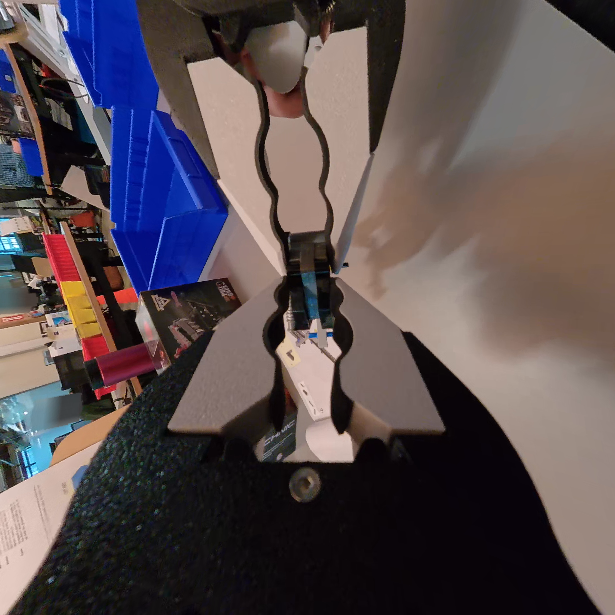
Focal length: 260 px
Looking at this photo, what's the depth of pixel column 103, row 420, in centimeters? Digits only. 41.6
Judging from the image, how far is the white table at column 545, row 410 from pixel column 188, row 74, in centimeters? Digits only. 29.2
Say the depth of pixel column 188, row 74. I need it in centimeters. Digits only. 10.0
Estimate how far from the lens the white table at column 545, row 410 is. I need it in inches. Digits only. 7.5
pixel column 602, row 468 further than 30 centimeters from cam No.
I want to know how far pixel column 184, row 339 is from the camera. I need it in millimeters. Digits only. 372
